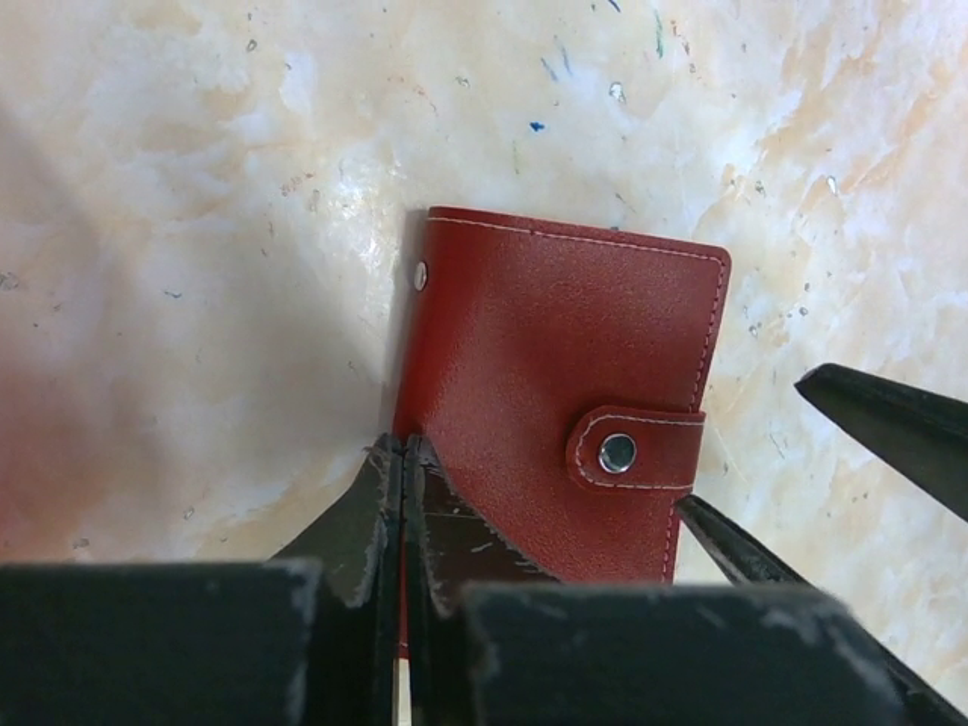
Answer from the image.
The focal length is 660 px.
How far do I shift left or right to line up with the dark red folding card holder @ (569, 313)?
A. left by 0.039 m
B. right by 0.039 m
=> B.
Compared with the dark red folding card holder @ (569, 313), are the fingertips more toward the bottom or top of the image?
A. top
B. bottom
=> B.
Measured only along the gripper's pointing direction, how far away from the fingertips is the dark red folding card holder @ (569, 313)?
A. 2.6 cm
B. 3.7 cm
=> A.
